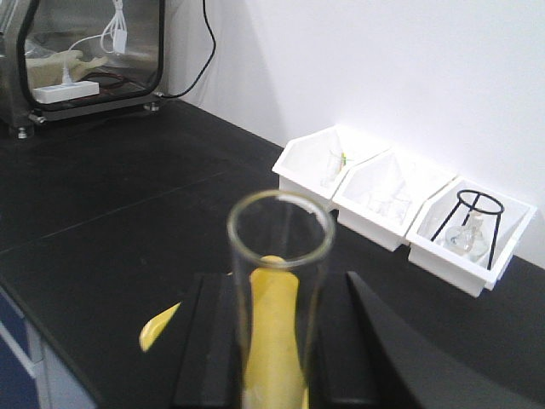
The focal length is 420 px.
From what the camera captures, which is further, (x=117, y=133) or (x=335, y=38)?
(x=117, y=133)

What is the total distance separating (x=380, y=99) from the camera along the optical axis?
0.971m

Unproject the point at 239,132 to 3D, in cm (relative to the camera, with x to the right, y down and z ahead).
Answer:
(-9.7, -17.4, 124.1)

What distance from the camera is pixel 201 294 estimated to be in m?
0.109

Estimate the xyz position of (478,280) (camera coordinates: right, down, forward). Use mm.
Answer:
(347, 151, 718)

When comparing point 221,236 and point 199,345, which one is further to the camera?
point 221,236

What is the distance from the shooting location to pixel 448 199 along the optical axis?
0.824 meters

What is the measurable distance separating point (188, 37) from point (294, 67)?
40.6 centimetres

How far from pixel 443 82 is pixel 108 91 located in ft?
2.832

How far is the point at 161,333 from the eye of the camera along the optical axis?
0.092 metres

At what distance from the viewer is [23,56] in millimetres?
919

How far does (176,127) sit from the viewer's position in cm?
120.2

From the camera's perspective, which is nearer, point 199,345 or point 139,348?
point 199,345

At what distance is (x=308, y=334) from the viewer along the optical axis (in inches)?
3.58

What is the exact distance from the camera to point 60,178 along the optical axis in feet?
2.856

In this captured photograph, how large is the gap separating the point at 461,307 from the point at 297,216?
70.4 centimetres

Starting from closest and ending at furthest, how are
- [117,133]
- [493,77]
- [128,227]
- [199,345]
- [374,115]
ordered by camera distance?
[199,345] → [128,227] → [493,77] → [374,115] → [117,133]

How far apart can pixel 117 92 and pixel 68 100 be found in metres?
0.143

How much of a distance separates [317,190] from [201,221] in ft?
0.796

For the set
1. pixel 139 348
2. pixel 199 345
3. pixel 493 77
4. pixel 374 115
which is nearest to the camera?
pixel 199 345

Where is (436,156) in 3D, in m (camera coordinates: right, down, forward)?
(0.358, -0.077, 0.927)

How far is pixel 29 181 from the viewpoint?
842 millimetres

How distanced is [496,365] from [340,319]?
0.634m
